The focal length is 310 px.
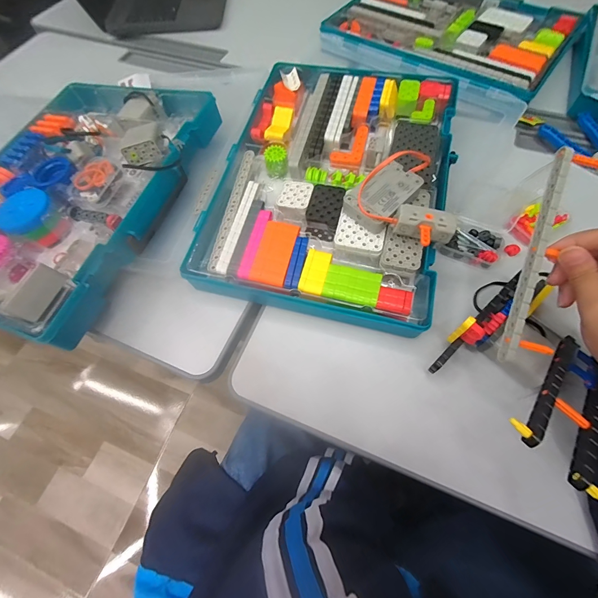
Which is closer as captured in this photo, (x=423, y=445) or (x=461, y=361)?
(x=423, y=445)

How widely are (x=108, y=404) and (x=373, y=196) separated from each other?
959 millimetres

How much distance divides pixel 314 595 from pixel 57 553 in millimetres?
999

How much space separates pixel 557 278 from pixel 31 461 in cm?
120.3

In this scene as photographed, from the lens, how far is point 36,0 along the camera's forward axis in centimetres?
90.8

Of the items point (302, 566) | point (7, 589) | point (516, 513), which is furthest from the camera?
point (7, 589)

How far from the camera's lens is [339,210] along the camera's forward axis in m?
0.344

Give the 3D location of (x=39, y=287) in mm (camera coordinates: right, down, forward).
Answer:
(-234, -10, 283)

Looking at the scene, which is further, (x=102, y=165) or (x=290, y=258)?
(x=102, y=165)

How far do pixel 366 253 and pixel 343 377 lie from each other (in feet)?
0.421

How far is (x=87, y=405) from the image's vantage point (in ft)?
2.993

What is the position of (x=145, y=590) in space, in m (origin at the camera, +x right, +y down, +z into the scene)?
(-0.200, 0.381, 0.409)

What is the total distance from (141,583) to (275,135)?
0.621 meters

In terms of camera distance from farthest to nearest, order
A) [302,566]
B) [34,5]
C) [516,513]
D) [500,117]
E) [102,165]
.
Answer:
1. [34,5]
2. [500,117]
3. [102,165]
4. [516,513]
5. [302,566]

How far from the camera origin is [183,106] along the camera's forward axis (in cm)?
41.8

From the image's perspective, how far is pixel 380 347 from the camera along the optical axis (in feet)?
1.055

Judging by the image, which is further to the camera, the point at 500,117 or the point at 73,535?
the point at 73,535

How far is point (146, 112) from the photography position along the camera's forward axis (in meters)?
0.421

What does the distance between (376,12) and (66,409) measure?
1208mm

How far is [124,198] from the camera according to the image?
1.297ft

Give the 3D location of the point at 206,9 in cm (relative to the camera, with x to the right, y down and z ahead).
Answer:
(-18.2, -57.2, 62.0)

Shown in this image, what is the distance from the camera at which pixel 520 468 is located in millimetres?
272

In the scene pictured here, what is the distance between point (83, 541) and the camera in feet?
2.534
